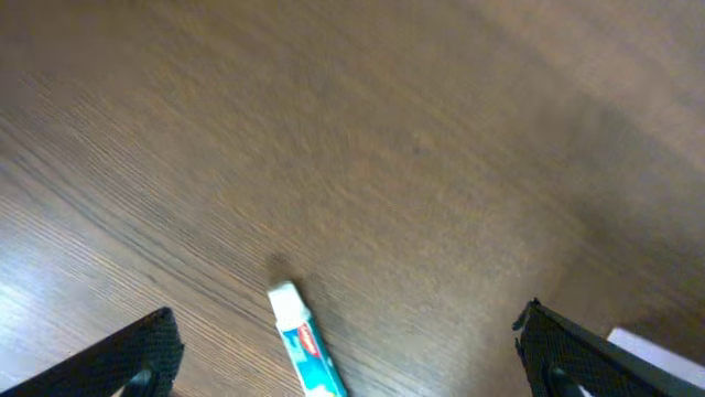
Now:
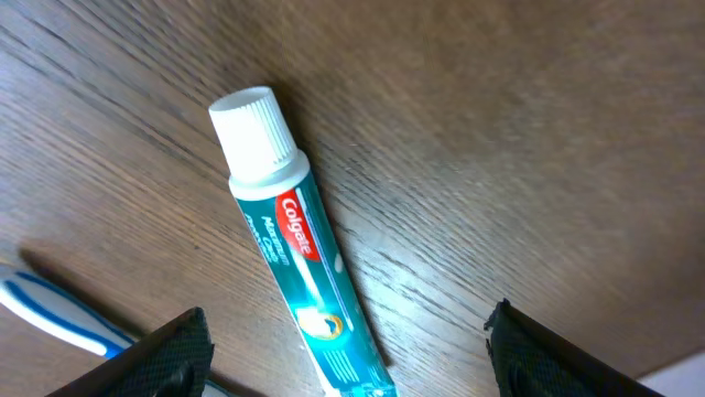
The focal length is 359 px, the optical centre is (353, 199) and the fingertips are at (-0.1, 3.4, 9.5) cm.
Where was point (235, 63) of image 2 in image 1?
[275, 275]
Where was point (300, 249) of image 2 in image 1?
[310, 351]
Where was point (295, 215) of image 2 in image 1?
[307, 334]
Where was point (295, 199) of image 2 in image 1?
[307, 327]
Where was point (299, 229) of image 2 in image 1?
[309, 341]
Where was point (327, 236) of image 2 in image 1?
[322, 347]
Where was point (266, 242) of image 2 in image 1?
[294, 350]
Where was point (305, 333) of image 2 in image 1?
out of view
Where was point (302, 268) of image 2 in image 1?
[312, 362]
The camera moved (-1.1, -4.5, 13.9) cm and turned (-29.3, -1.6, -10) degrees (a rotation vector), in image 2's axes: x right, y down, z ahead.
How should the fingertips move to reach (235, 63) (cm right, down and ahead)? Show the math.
In image 1: (275, 275)
Lens distortion: small
Corrected for the turn = (275, 275) rotated by (29.3, 1.6, 10) degrees = (287, 73)
Disparity in x = 287 - 235 = 52 px
Pixels from centre = 287 - 353 = -66 px
Depth = (focal length * move right - pixels from centre * move ahead) / disparity = (359 * (-1.1) - (-66) * 13.9) / 52 = (-394.9 - (-917.4)) / 52 = 522.5 / 52 = 10.0 cm
Right of the camera = (x - centre x) * depth / focal length = (235 - 353) * 10.0 / 359 = -3.3 cm
Down from the camera = (y - centre y) * depth / focal length = (63 - 199) * 10.0 / 359 = -3.8 cm
Offset = (right, down, depth) - fingertips = (-3.3, -3.8, 10.0) - (-0.1, 3.4, 9.5) = (-3.2, -7.2, 0.5) cm
Between the fingers? no
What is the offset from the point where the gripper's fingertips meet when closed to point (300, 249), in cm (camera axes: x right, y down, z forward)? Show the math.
In image 1: (310, 351)
Lens distortion: small
Corrected for the turn = (310, 351) rotated by (29.3, 1.6, 10) degrees = (315, 152)
Disparity in y = 152 - 249 = -97 px
Pixels from centre = 152 - 199 = -47 px
Depth = (focal length * move down - pixels from centre * move ahead) / disparity = (359 * (-4.5) - (-47) * 13.9) / (-97) = (-1615.5 - (-653.3)) / (-97) = -962.2 / (-97) = 9.9 cm
Right of the camera = (x - centre x) * depth / focal length = (300 - 353) * 9.9 / 359 = -1.5 cm
Down from the camera = (y - centre y) * depth / focal length = (249 - 199) * 9.9 / 359 = 1.4 cm
Offset = (right, down, depth) - fingertips = (-1.5, 1.4, 9.9) - (-0.1, 3.4, 9.5) = (-1.4, -2.0, 0.4) cm
Between the fingers? maybe
